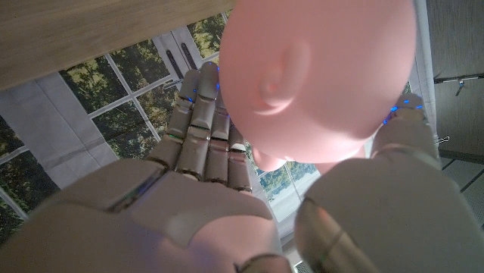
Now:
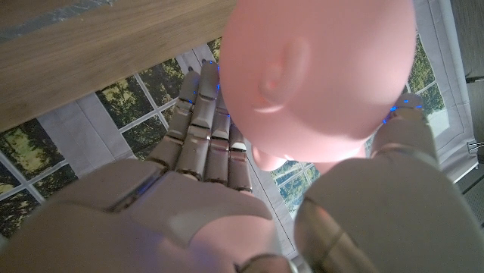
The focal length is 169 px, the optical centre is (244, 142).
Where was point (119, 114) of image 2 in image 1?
[89, 98]
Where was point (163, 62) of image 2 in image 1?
[138, 43]
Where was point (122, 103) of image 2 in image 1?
[91, 86]
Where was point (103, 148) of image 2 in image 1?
[71, 134]
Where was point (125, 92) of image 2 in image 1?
[95, 74]
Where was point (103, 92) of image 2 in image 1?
[69, 73]
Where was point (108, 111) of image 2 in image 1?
[75, 93]
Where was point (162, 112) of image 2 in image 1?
[138, 98]
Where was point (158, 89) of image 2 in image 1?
[133, 72]
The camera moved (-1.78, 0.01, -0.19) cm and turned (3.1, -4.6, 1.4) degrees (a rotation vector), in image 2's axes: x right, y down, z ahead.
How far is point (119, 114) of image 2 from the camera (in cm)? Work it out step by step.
In image 1: (89, 98)
Lens distortion: small
Without the rotation = (89, 98) rotated by (-3.1, 4.6, -1.4) degrees = (113, 114)
Disparity in x = 113 - 119 = -6 px, too small to triangulate
Depth by eye ≈ 47.6 cm
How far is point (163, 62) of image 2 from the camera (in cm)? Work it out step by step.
In image 1: (138, 43)
Lens distortion: small, but non-square pixels can throw off triangulation
Depth by eye ≈ 48.4 cm
